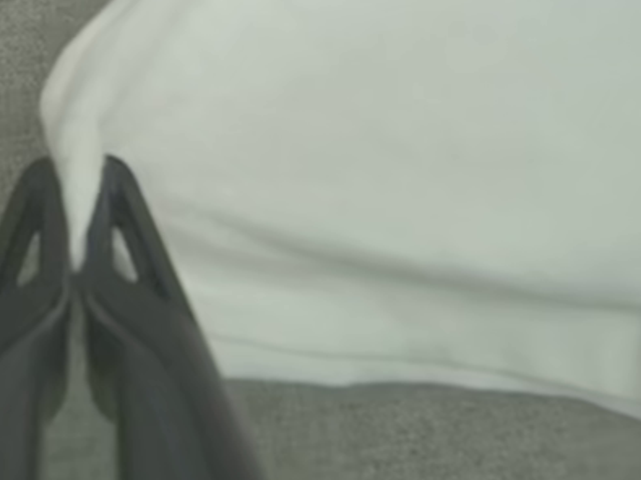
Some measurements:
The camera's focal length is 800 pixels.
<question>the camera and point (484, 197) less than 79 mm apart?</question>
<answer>no</answer>
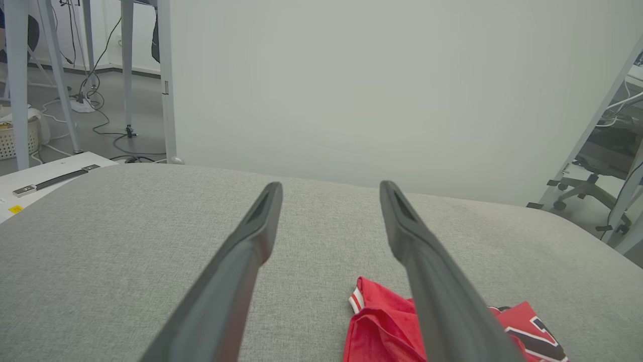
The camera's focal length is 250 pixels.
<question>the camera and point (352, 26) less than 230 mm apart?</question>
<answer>no</answer>
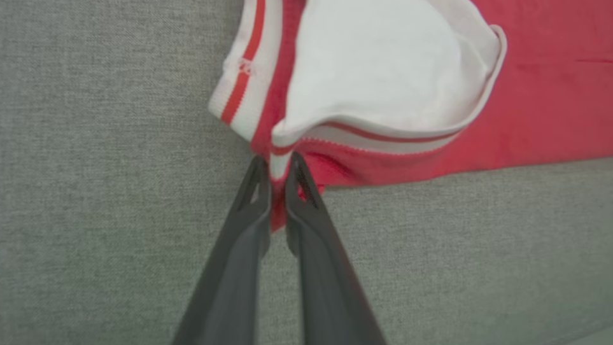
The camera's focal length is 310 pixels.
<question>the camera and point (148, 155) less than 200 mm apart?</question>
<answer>yes</answer>
